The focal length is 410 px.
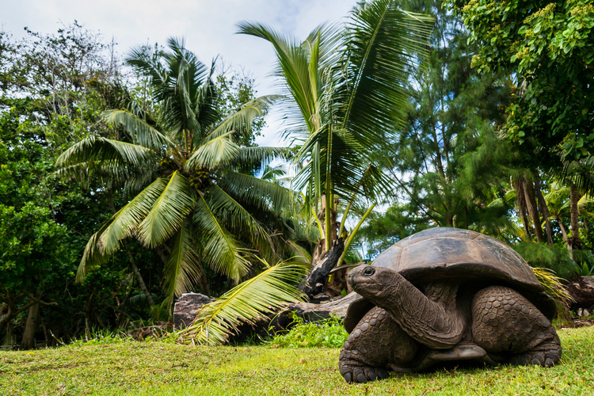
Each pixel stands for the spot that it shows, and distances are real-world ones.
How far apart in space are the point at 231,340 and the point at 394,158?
18.0 feet

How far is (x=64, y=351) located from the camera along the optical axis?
190 inches

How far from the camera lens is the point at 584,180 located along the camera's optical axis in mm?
7875

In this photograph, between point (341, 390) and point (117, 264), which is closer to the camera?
point (341, 390)

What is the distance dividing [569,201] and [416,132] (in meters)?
11.3

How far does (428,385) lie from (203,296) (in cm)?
554

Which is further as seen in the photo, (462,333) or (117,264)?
(117,264)

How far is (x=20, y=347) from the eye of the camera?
10281mm

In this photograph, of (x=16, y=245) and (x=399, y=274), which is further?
(x=16, y=245)

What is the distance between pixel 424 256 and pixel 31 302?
31.8ft

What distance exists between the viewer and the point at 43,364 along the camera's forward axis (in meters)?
3.90

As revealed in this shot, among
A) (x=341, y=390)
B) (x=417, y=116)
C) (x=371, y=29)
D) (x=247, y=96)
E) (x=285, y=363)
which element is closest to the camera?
(x=341, y=390)

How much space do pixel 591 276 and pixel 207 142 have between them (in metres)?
9.17

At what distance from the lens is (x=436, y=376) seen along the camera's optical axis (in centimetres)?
262

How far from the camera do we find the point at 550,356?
2.53m

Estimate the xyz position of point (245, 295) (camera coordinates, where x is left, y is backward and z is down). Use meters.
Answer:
(0.80, -6.39, 1.53)

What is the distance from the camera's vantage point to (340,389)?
8.21 feet

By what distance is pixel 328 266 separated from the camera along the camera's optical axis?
7.13 metres

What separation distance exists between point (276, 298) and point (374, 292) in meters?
4.49

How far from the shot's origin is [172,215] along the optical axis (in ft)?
30.2

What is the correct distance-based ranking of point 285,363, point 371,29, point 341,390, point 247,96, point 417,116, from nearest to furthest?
point 341,390 → point 285,363 → point 371,29 → point 417,116 → point 247,96

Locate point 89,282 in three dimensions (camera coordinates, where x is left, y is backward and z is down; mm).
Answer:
(5228, -10297, 2129)

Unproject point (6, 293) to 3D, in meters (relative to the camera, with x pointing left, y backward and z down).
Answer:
(6.15, -8.64, 2.02)
